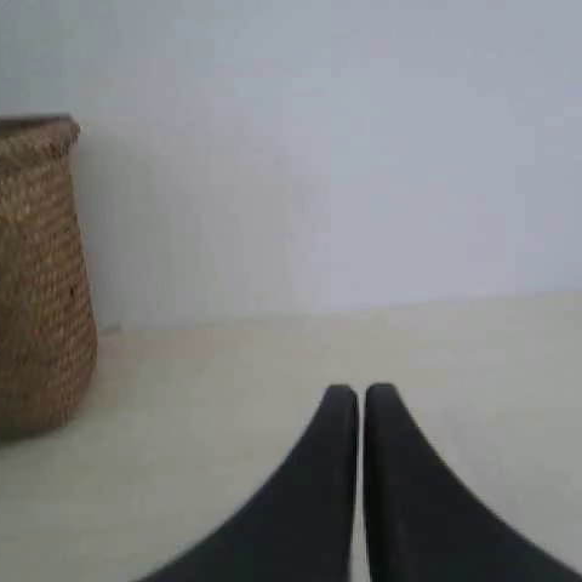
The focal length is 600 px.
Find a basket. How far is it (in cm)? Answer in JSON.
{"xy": [30, 280], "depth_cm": 47.9}
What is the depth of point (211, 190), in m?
0.637
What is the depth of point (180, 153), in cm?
62.0
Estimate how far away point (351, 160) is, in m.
0.637
